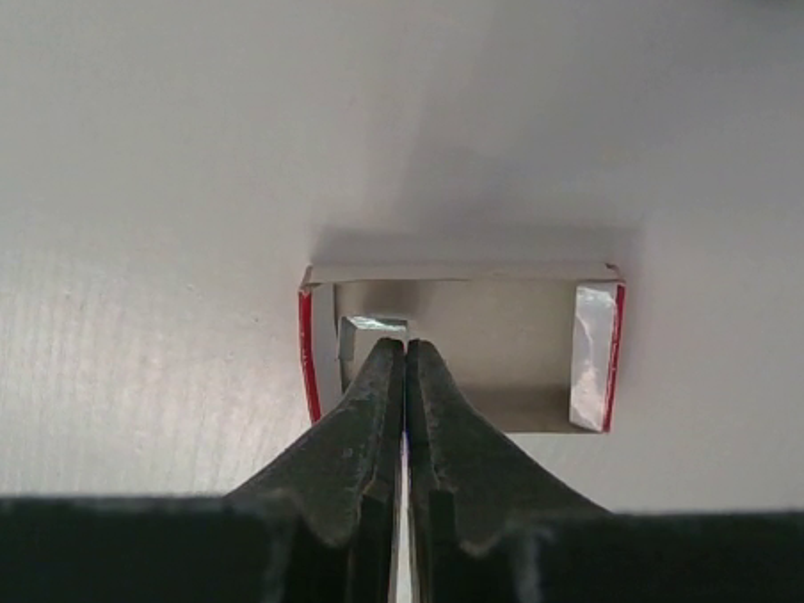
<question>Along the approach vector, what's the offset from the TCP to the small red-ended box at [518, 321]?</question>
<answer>1.6 cm.</answer>
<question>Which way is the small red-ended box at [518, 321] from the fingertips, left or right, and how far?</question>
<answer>Right by 2.5 cm.</answer>
